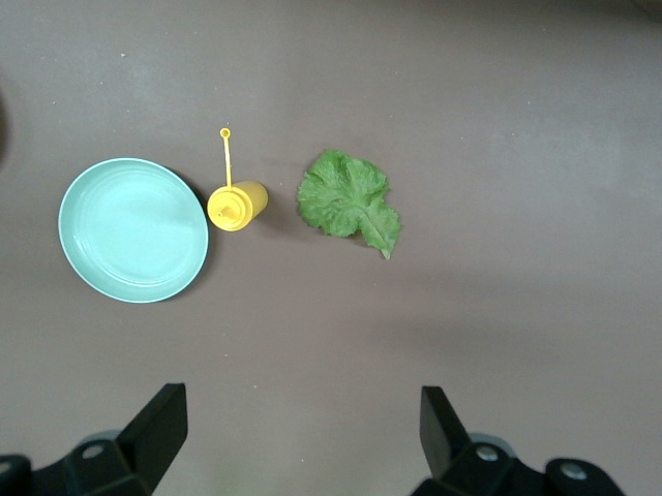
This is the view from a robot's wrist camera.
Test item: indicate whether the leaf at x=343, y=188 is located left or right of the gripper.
right
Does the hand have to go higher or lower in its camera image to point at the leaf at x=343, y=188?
up
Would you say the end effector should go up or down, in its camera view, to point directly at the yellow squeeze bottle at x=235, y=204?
up
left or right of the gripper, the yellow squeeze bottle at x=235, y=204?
left
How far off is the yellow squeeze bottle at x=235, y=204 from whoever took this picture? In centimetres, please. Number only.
40.0
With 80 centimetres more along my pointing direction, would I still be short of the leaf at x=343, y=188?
No.
